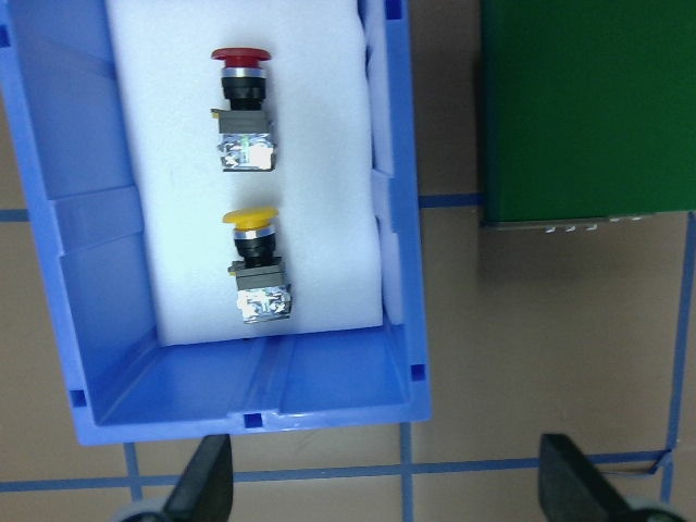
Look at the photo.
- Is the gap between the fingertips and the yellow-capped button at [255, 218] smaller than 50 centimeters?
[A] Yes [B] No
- A
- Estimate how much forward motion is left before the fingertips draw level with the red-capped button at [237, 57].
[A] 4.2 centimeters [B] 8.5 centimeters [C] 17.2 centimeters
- C
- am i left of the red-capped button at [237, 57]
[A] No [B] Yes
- A
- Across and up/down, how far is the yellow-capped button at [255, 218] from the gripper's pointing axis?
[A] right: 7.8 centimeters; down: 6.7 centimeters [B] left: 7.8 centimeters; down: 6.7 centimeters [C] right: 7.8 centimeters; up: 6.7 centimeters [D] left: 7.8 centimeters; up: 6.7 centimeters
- D
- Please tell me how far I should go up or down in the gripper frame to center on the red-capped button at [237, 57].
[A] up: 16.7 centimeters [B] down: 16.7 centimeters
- A
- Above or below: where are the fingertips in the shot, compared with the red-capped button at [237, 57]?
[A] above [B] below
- B
